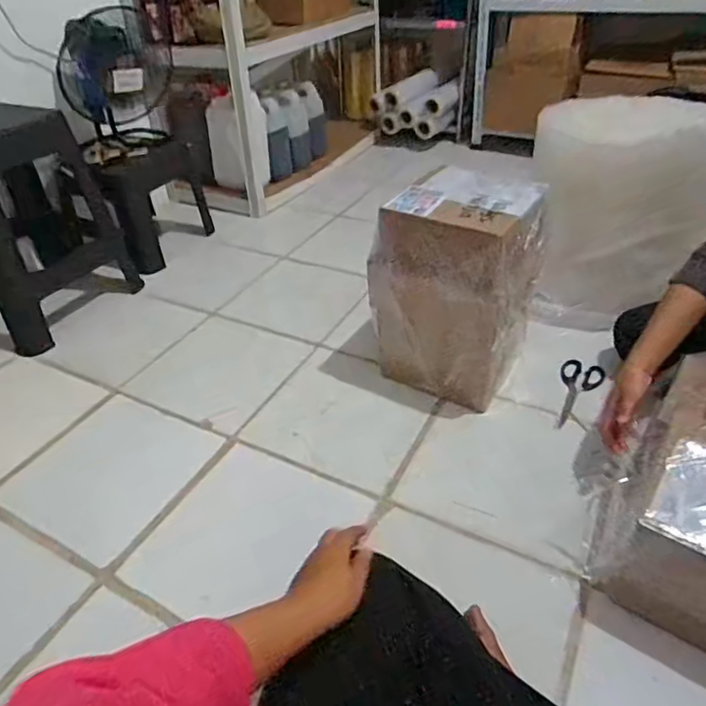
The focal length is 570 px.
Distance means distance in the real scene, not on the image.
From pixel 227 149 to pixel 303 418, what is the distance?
3.657 ft

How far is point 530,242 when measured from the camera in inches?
38.91

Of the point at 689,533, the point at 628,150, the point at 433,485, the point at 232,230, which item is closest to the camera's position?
the point at 689,533

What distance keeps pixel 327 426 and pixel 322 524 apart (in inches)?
6.91

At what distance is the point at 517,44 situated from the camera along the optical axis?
2158 mm

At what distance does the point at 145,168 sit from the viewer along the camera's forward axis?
1.760 m

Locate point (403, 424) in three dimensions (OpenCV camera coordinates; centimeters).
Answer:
(9.4, 12.9, 104.5)

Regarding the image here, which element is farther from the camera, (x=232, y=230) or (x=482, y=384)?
(x=232, y=230)

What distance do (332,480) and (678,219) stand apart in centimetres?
91.7

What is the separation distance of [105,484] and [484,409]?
706 mm

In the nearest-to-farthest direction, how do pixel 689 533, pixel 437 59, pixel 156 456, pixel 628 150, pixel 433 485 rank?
pixel 689 533 → pixel 433 485 → pixel 156 456 → pixel 628 150 → pixel 437 59

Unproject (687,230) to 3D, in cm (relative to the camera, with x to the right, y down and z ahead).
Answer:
(71.4, -26.2, 119.3)

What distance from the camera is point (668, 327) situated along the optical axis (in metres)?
0.956

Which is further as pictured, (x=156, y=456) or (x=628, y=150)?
(x=628, y=150)

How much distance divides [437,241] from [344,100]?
1.730 metres

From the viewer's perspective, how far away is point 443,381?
3.478 ft

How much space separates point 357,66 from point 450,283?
1.780 meters

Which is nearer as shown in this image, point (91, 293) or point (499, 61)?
point (91, 293)

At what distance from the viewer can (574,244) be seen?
4.565 feet

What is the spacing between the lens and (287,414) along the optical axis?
1.093 m

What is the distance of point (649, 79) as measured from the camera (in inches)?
79.57

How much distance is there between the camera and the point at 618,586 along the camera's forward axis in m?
0.784

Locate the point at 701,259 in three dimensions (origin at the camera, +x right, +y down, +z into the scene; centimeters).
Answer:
(58.2, -15.7, 93.7)
